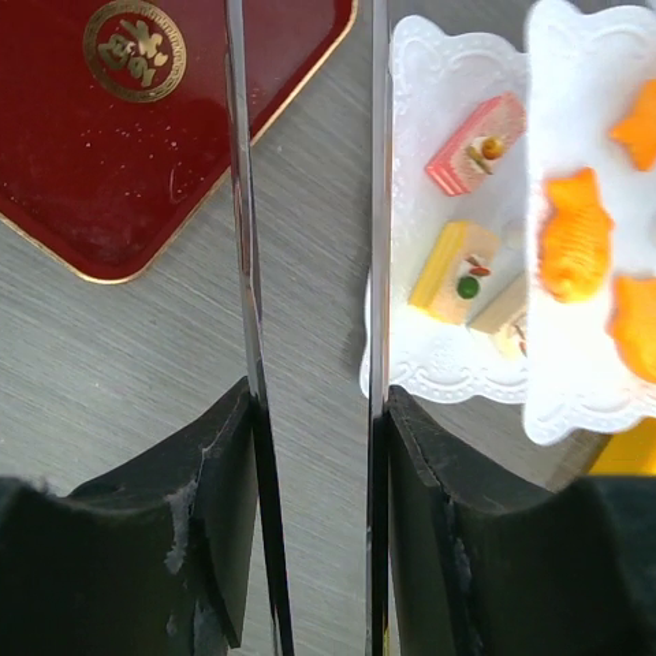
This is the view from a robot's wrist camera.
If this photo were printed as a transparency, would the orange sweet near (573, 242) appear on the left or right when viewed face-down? left
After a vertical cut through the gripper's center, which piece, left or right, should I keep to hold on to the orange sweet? right
